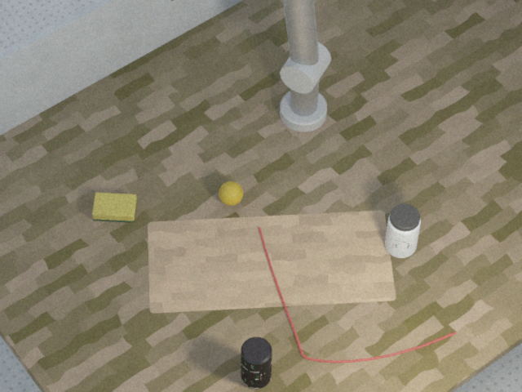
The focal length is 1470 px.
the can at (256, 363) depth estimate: 3.10 metres
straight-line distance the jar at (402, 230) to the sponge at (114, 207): 0.67 metres
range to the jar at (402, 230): 3.29 metres
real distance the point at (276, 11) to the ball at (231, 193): 0.61 metres
